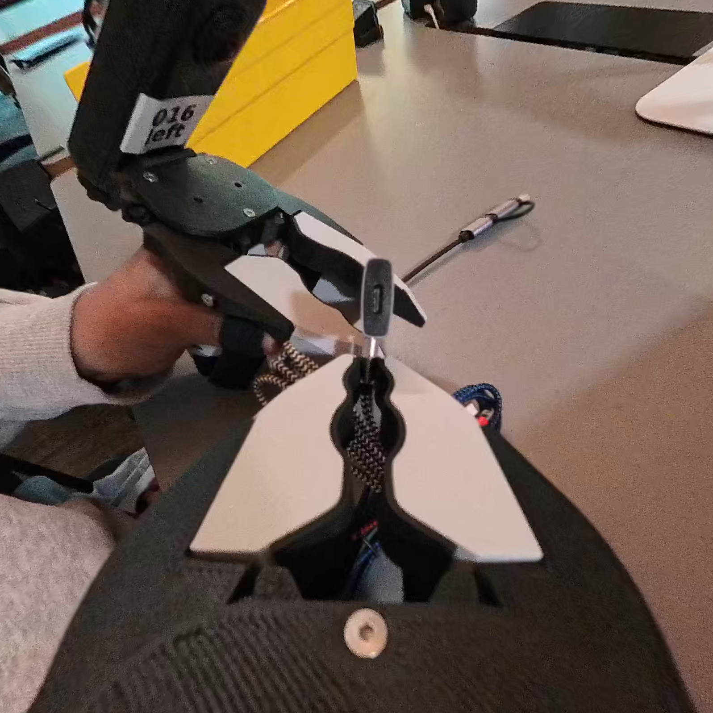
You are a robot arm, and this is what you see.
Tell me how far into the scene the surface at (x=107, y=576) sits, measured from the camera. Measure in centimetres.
5.9 centimetres.
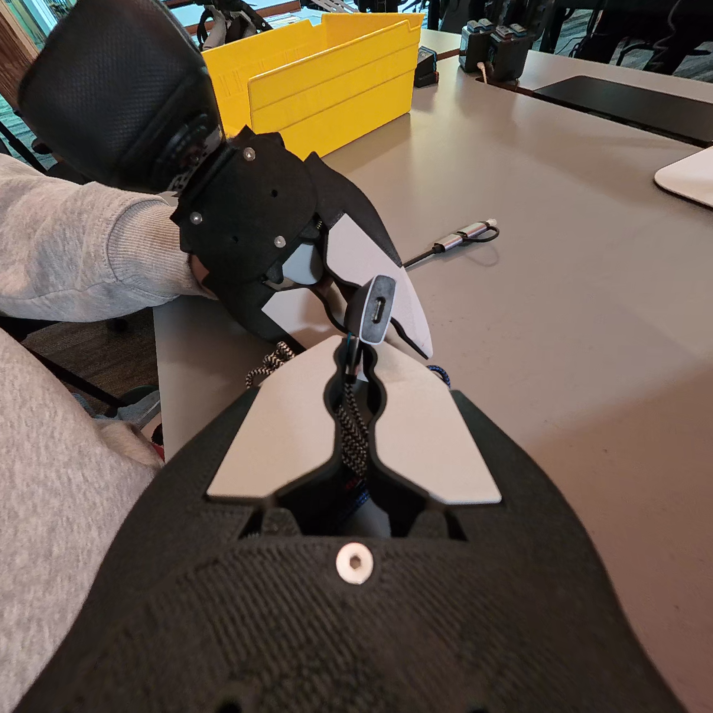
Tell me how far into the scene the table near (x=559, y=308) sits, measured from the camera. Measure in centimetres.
22.1 centimetres.
